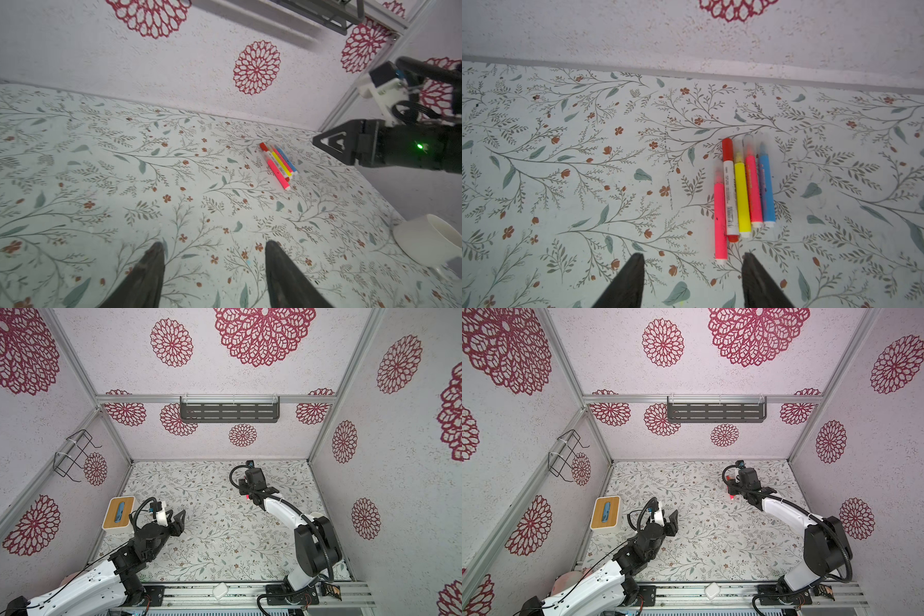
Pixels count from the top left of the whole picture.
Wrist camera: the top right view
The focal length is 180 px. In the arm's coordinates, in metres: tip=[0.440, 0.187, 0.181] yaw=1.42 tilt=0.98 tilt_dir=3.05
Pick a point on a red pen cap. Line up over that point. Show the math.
Red pen cap: at (726, 149)
Going straight down, the gripper lands at: (703, 266)
Gap right in the picture ≈ 0.044 m
Gap up in the picture ≈ 0.151 m
Picture right, in the arm's axes = (cos(yaw), sin(yaw)) = (cos(1.42), sin(1.42)) = (0.150, 0.989)
Picture up, in the arm's axes = (-sin(yaw), cos(yaw)) = (-0.989, 0.150)
Move = gap right × picture right + gap up × picture up = 0.044 × (0.150, 0.989) + 0.151 × (-0.989, 0.150) = (-0.143, 0.066) m
Goal = tip + move = (0.440, 0.187) + (-0.143, 0.066) = (0.297, 0.253) m
Length of the move = √((-0.143)² + 0.066²) = 0.157 m
Lined up to begin with (within 0.02 m)? 0.157 ≥ 0.02, so no
